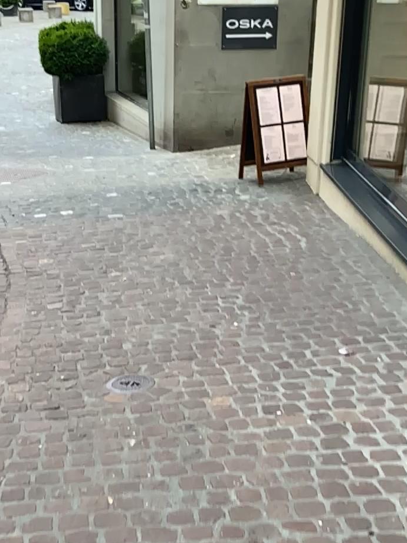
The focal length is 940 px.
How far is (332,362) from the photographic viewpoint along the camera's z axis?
4126mm

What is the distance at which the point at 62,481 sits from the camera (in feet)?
10.1

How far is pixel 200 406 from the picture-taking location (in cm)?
368

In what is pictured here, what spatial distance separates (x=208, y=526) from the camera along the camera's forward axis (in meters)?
2.80

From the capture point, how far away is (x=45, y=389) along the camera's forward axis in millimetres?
3877
